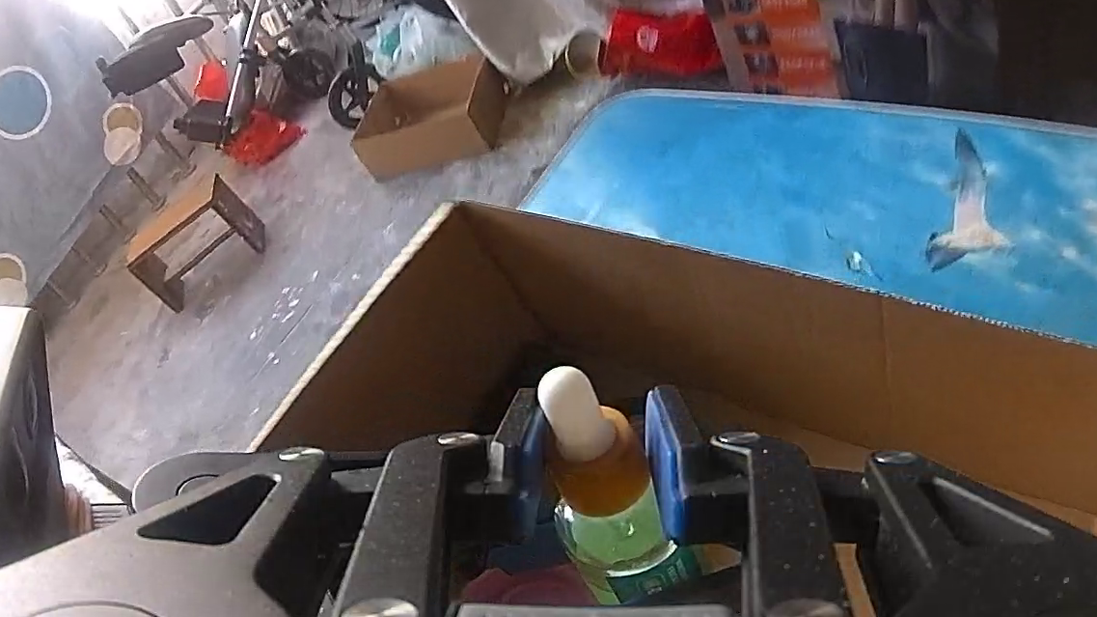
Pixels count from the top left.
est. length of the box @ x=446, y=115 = 356 millimeters.
